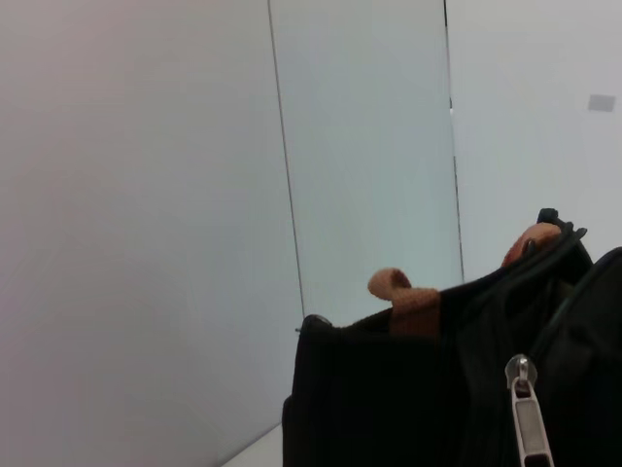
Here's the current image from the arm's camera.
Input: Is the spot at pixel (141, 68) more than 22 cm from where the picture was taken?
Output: Yes
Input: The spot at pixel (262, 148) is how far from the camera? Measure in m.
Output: Roughly 0.523 m.
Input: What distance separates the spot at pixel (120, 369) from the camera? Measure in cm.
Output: I'd estimate 41.4 cm.
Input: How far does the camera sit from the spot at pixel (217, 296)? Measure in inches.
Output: 19.1 in.
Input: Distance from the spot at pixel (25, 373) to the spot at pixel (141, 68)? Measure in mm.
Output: About 214 mm, straight-line.
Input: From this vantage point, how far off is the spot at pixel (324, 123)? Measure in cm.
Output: Roughly 60.1 cm.
